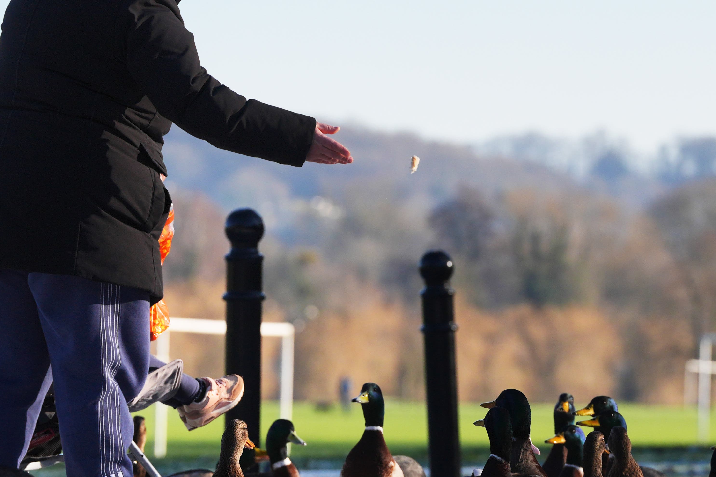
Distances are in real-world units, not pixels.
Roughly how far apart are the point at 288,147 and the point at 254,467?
6003 mm

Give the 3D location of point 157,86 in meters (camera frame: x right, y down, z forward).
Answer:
(-0.52, -0.39, 7.63)

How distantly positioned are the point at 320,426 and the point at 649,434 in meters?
8.23

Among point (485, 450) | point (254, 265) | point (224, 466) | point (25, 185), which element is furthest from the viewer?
point (485, 450)

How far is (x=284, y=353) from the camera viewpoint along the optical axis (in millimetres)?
69903

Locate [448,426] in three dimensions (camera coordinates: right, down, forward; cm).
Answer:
(47, 97, 1520)

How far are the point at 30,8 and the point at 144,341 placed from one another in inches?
38.5

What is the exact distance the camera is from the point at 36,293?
25.3 feet

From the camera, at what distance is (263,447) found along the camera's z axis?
15696 mm

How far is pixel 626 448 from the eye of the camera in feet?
37.4

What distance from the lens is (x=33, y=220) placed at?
7600mm

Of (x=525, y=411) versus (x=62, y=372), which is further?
(x=525, y=411)

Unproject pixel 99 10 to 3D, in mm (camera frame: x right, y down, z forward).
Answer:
(-679, -599, 7735)

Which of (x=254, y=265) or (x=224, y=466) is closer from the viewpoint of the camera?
(x=224, y=466)

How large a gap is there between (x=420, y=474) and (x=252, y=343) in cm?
233

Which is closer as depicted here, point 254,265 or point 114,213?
point 114,213

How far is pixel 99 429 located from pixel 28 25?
1101 millimetres

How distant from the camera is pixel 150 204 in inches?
315

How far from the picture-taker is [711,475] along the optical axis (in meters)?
11.3

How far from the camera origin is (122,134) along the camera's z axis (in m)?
7.92

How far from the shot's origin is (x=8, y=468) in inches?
293

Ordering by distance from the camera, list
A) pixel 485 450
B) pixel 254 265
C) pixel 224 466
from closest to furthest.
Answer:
pixel 224 466 < pixel 254 265 < pixel 485 450

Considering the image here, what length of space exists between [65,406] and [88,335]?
0.24 m
